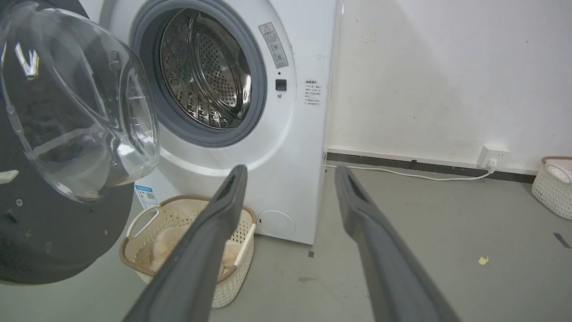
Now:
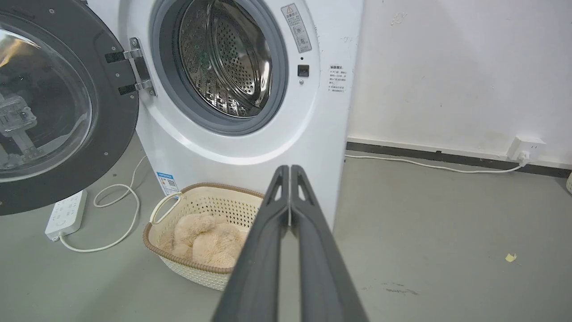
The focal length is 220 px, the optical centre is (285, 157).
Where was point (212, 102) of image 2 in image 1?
[194, 114]
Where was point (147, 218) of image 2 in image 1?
[124, 233]
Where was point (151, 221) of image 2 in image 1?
[128, 235]
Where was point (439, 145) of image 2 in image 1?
[414, 155]
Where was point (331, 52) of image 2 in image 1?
[306, 68]
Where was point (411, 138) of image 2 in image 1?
[388, 149]
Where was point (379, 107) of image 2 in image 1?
[357, 119]
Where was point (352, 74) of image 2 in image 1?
[326, 88]
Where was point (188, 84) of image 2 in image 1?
[169, 96]
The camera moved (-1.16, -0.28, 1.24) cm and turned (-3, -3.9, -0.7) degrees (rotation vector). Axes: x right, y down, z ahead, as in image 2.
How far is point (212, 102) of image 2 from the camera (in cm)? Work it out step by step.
In image 1: (194, 114)
Lens distortion: small
Without the rotation = (194, 114) rotated by (3, 3.9, 0.7) degrees = (211, 102)
Shift in x = 211 - 212 = -1 px, too small to triangulate
Estimated depth ≈ 61.5 cm
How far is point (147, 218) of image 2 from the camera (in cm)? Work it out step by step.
In image 1: (124, 233)
Lens distortion: small
Without the rotation = (124, 233) rotated by (3, 3.9, 0.7) degrees = (147, 215)
Shift in y = 215 - 218 = -3 px, too small to triangulate
Estimated depth ≈ 75.4 cm
